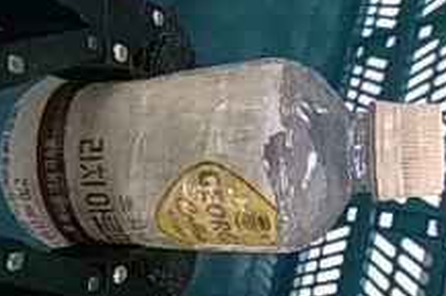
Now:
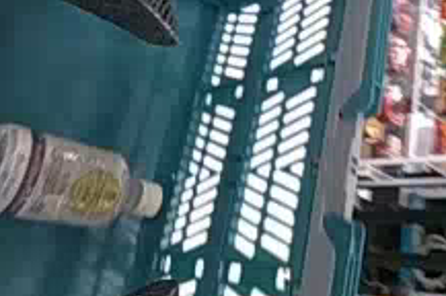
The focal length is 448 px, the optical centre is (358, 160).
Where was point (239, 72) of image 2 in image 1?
[391, 22]
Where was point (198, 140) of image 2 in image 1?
[350, 92]
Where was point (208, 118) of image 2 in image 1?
[360, 70]
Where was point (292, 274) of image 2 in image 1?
[445, 225]
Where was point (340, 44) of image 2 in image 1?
out of view
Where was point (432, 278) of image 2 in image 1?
out of view
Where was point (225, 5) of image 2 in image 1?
out of view
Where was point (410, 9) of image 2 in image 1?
out of view
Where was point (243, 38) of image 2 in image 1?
out of view
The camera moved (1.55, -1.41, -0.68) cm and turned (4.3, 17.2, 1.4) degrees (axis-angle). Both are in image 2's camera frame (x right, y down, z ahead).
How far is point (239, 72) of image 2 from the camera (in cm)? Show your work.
Same point in image 1: (391, 22)
Lens distortion: small
Corrected for the turn = (391, 22) rotated by (-4.3, -17.2, -1.4) degrees = (252, 56)
Parallax in y = 56 - 72 = -16 px
Pixels from centre = 56 - 160 = -104 px
Depth = (focal length * move down - pixels from centre * move ahead) / parallax = (448 * (-1.41) - (-104) * (-0.68)) / (-16) = (-631.68 - 70.72) / (-16) = -702.4 / (-16) = 43.9 cm
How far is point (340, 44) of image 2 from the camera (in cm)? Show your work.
Same point in image 1: out of view, so can't triangulate
Estimated depth ~ 37.2 cm
